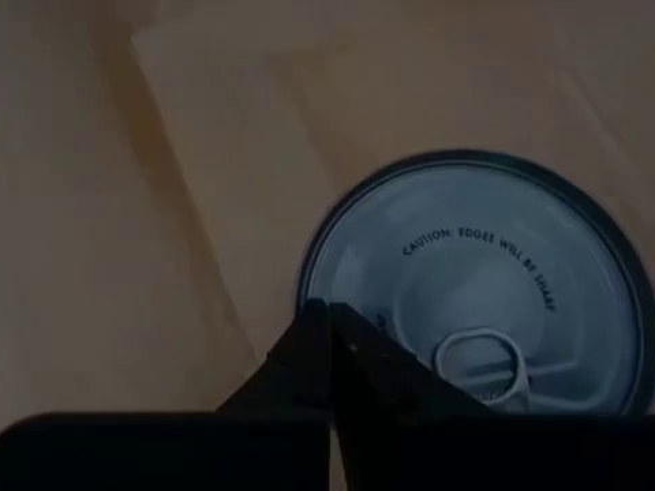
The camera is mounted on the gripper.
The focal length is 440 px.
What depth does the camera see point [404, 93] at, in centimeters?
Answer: Roughly 16.0 cm.
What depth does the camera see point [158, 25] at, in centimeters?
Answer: Roughly 16.9 cm.
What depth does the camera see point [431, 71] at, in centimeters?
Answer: Roughly 16.2 cm.
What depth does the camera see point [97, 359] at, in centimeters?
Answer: Roughly 13.9 cm.
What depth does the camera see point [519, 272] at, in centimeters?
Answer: Roughly 11.8 cm.
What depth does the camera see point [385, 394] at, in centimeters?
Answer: Roughly 6.4 cm.
